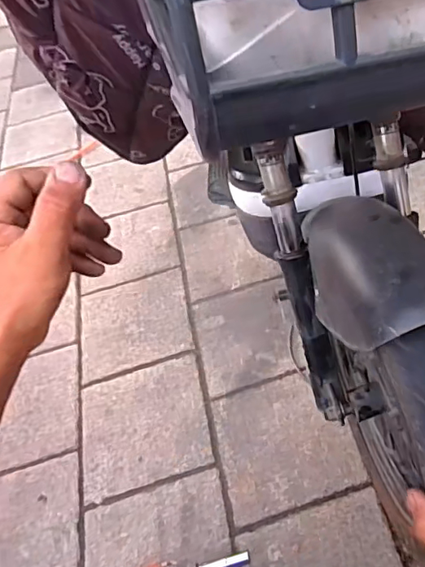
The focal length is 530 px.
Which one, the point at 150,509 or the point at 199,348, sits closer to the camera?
the point at 150,509

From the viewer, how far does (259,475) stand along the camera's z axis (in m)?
0.948

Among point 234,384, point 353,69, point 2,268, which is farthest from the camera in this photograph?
point 234,384

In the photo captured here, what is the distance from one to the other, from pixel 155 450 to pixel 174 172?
821 mm

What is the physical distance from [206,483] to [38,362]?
0.476 metres

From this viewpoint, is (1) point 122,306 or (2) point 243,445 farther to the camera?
(1) point 122,306

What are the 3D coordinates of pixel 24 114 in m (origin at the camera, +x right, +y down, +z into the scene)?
(-0.632, -0.591, 1.954)

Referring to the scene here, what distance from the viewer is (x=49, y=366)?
121.0cm

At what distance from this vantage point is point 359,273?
42.7 centimetres

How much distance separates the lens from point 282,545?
2.811 feet

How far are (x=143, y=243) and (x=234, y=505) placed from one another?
0.694m

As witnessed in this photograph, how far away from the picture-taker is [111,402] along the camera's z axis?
1122mm

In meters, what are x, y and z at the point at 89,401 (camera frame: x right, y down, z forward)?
(-0.236, 0.233, 1.134)

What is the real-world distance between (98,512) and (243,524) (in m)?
0.259

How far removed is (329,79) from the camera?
22.8cm

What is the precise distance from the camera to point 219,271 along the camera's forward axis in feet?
4.130

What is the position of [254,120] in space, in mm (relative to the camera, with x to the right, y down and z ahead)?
(20, -76, 242)

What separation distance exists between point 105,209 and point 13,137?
0.560 metres

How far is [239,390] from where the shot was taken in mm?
1057

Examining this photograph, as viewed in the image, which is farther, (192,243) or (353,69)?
(192,243)

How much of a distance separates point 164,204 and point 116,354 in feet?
1.518

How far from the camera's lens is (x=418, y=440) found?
0.394 meters

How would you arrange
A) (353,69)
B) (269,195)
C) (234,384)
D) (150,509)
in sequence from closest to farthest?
(353,69) < (269,195) < (150,509) < (234,384)
